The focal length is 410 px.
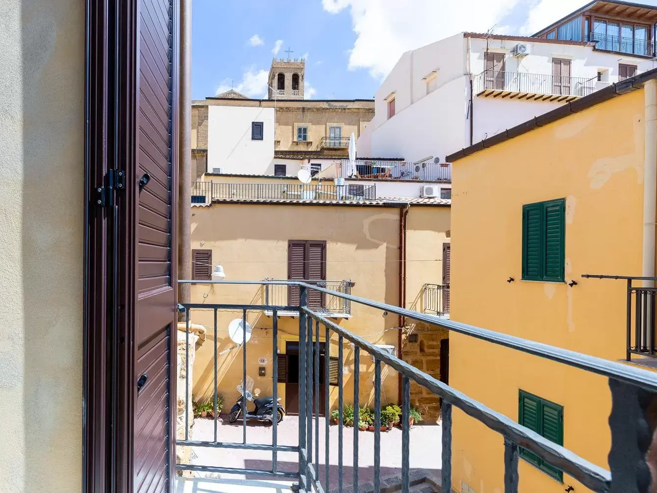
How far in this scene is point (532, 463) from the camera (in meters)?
5.28

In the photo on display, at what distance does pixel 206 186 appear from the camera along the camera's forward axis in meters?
14.1

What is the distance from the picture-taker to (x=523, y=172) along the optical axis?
5982mm

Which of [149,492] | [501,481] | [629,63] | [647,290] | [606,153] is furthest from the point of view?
[629,63]

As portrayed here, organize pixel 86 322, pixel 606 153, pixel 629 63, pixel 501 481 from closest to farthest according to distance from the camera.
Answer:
pixel 86 322 < pixel 606 153 < pixel 501 481 < pixel 629 63

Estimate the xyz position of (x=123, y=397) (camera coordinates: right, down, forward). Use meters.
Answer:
(-0.59, 0.44, 1.19)

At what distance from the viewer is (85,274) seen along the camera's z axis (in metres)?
1.15

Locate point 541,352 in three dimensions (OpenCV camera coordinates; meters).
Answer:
(0.32, 0.16, 0.62)

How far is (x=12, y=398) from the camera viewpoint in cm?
118

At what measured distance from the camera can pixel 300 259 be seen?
11.0 m

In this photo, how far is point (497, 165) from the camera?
647cm

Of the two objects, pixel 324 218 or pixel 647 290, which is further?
pixel 324 218

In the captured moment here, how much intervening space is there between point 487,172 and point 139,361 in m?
6.42

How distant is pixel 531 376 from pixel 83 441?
574 centimetres

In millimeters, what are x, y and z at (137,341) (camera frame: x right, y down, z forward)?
(-585, 290, 1258)

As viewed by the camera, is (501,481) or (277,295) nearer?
(501,481)

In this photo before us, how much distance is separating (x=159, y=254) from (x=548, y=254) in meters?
5.41

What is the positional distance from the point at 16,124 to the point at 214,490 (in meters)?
1.88

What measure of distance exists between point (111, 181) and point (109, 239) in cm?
17

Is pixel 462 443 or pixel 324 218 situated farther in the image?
pixel 324 218

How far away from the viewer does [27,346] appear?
117cm

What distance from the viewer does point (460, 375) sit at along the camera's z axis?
725cm

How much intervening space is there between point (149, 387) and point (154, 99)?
105cm
